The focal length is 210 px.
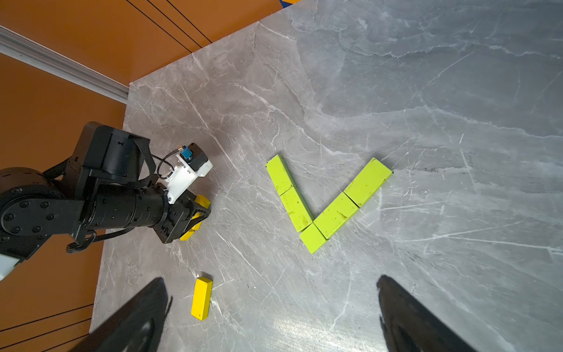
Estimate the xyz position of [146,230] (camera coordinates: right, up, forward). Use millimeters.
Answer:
(-343, -127, 530)

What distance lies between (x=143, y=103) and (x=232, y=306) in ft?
1.960

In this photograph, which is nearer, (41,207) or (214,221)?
(41,207)

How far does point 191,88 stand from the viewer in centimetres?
53.5

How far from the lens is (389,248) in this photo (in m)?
0.285

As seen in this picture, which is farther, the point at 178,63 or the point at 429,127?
the point at 178,63

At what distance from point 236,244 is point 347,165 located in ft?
0.777

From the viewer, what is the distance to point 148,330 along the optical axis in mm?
83

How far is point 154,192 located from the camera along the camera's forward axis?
330 mm

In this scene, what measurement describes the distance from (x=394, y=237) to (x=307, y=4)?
1.358 feet

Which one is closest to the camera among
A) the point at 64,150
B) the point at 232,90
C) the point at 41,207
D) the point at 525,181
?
the point at 41,207

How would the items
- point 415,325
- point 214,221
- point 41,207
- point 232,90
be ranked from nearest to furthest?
point 415,325 → point 41,207 → point 214,221 → point 232,90

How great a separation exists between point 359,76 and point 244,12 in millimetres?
305

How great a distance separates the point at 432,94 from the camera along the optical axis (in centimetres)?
28.8

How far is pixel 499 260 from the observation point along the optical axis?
0.238 metres

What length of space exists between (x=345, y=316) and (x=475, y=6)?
41.8cm

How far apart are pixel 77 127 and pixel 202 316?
0.618 meters

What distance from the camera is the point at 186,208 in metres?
0.346

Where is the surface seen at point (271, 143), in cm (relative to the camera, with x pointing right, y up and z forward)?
(-2.0, 5.7, 39.6)

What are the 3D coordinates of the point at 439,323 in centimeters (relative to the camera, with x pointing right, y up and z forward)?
(5.0, -4.3, 7.1)

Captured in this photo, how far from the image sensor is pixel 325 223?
31.2 centimetres

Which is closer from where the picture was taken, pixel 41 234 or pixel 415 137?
pixel 41 234

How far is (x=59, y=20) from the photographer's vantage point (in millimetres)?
453
